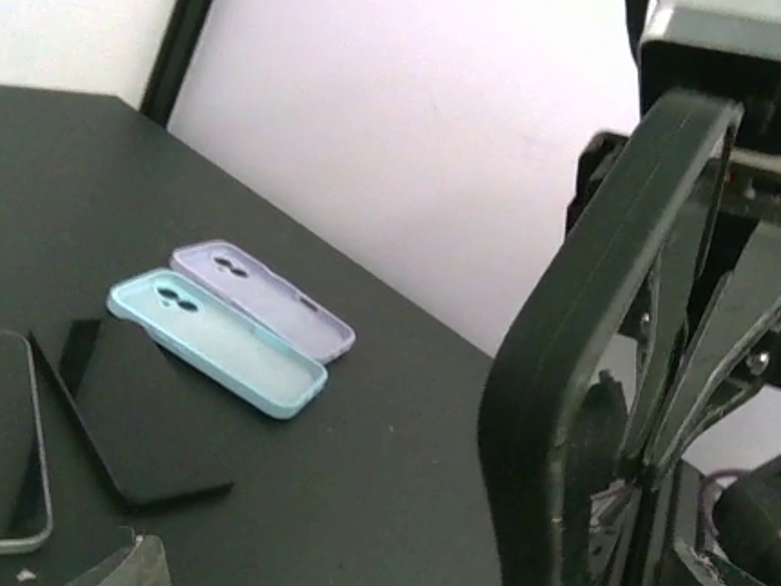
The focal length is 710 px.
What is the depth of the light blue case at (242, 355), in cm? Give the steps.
Real span ≈ 15.8 cm
Opposite edges: (127, 281), (311, 400)
Span in the image = √((311 - 127)² + (400 - 281)²) = 219 px
Depth = focal length × real span / span in the image = 710 × 15.8 / 219 = 51.2 cm
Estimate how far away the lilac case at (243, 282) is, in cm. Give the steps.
Real span ≈ 16.2 cm
Opposite edges: (188, 247), (346, 349)
Span in the image = √((346 - 188)² + (349 - 247)²) = 188 px
Depth = focal length × real span / span in the image = 710 × 16.2 / 188 = 61.2 cm
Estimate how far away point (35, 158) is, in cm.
60.6
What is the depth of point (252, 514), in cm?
39.0
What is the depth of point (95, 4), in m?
0.75
